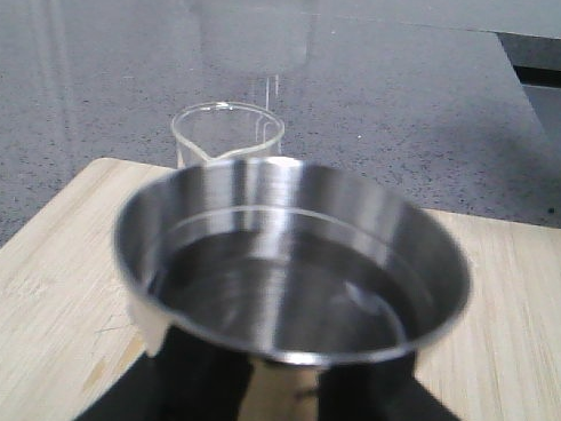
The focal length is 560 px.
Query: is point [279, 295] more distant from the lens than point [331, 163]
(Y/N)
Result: N
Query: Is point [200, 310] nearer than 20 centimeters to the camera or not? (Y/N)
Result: Y
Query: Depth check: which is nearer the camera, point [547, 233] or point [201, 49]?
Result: point [547, 233]
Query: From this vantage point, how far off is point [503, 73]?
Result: about 57.1 centimeters
